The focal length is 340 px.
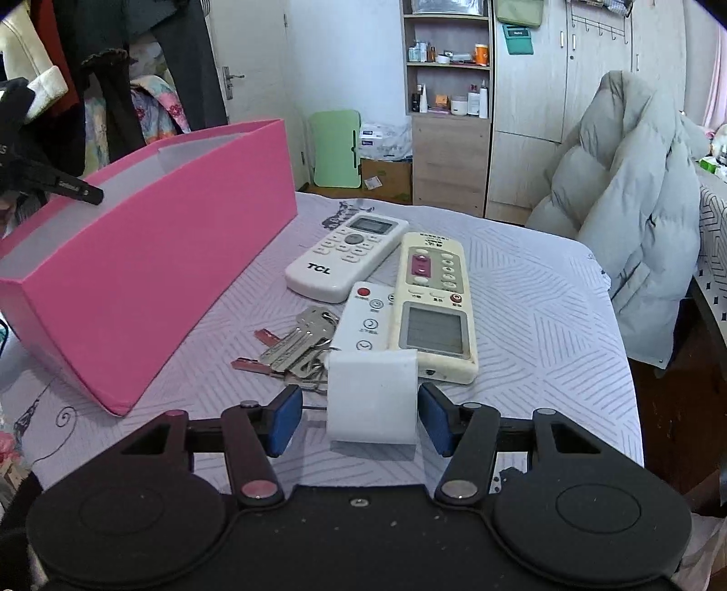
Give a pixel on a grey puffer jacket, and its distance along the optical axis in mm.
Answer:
(636,218), 461 mm

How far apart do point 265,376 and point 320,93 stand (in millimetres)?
2429

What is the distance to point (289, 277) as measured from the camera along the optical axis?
0.830 ft

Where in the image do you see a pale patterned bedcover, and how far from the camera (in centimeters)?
[545, 328], 21.2 centimeters

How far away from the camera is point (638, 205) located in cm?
44.7

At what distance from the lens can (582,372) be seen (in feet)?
0.589

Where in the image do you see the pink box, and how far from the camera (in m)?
(150, 255), 0.180 m

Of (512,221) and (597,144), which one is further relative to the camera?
(512,221)

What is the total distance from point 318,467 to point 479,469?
10.8cm

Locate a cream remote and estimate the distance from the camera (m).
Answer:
[434,305], 0.209 m

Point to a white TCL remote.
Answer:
[348,255]

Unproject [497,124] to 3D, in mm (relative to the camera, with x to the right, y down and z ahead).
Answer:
(734, -1011, 1491)

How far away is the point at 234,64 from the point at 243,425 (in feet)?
6.598

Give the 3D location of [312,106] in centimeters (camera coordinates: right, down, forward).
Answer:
(-33.6, -149.7, 209.3)

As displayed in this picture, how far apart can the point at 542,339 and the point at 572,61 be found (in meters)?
1.810

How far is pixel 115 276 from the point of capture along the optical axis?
0.509 feet

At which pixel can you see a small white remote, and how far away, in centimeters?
[366,323], 22.0 centimeters

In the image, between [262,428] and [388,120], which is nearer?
[262,428]

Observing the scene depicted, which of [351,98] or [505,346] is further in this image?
[351,98]

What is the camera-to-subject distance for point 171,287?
0.663ft

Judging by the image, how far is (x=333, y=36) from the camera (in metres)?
1.677

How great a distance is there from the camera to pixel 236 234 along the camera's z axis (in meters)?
0.265

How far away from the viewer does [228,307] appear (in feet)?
0.814
